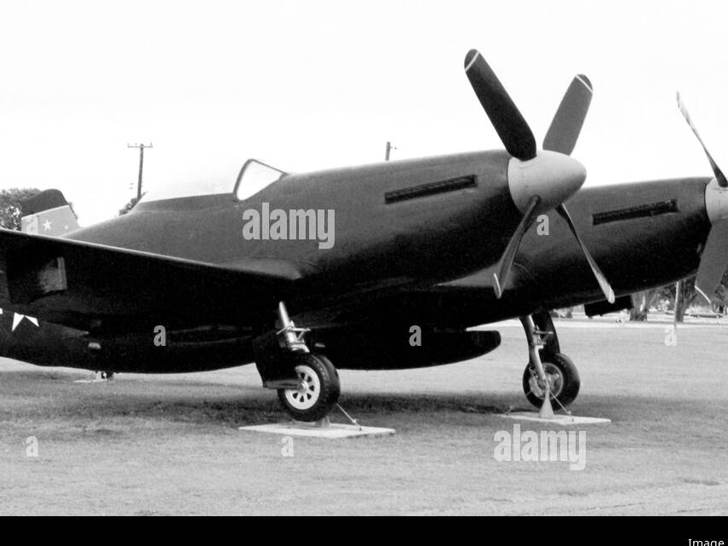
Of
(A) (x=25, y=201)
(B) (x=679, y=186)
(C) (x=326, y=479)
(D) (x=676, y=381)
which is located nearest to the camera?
(C) (x=326, y=479)

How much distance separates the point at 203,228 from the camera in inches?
489

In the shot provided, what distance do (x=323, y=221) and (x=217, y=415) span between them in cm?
305

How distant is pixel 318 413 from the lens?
1150 centimetres

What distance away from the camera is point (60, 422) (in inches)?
477

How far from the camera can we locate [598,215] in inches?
533

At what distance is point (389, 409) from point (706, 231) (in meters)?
4.41

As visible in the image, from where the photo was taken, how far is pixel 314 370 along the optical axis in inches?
453

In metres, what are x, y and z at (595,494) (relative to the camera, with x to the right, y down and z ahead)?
(1.59, 1.52, 8.09)

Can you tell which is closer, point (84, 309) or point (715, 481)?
point (715, 481)

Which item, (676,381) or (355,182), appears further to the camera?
(676,381)

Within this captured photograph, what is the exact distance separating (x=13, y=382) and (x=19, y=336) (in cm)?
321

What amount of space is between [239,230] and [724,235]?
5.33m

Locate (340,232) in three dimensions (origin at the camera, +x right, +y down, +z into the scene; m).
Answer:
(-0.24, -0.40, 11.63)

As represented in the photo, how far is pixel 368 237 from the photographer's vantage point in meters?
11.5

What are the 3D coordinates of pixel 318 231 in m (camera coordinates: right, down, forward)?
(-0.46, -0.42, 11.73)

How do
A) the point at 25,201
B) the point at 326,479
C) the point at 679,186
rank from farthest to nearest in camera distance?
the point at 25,201
the point at 679,186
the point at 326,479

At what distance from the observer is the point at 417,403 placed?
51.4 feet

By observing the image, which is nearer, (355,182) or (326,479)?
(326,479)

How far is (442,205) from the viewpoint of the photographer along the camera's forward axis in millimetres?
11139

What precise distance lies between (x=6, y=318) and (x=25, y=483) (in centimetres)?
741

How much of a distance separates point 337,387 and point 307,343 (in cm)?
104

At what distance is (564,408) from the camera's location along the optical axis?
1447 cm
